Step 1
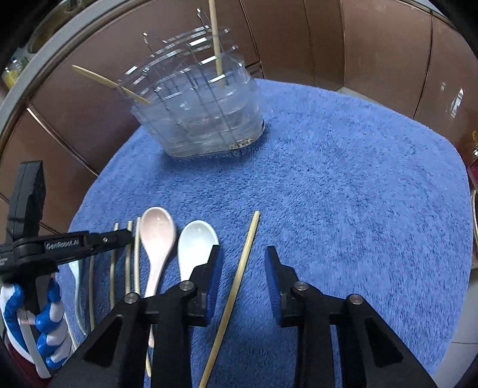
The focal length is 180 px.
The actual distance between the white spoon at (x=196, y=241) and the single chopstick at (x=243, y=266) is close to 5 cm.
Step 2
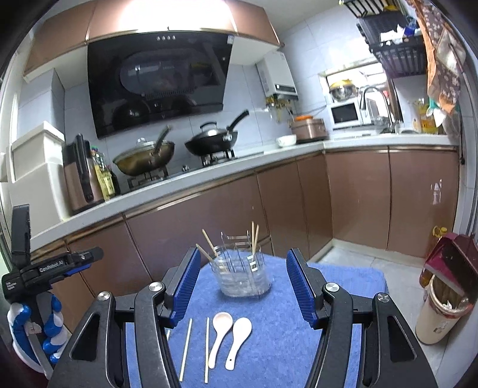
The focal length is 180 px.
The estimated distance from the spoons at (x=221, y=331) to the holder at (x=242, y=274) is 15 cm.
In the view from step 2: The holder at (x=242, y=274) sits 44 cm from the camera.
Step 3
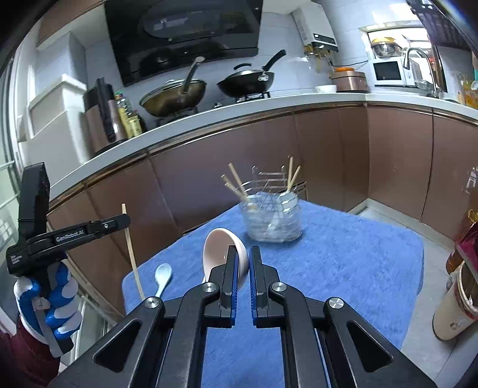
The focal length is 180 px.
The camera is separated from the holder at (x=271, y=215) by 40 cm.
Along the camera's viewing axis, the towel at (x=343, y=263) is 33 cm out.
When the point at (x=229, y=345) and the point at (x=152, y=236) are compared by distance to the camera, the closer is the point at (x=229, y=345).
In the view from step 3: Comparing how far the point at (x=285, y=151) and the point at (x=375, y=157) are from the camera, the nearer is the point at (x=285, y=151).
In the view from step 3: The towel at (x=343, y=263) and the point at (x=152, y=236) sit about 61 cm from each other.
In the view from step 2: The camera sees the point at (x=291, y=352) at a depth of 26 cm.
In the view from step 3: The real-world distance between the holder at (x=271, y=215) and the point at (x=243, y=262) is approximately 30 cm.
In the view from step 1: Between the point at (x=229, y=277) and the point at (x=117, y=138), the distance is 42 cm.
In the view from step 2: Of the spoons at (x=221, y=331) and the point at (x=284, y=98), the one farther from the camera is the point at (x=284, y=98).
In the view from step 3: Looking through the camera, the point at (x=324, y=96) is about 68 cm away.
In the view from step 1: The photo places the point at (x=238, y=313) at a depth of 13 cm.
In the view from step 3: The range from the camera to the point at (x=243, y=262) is 12 cm.
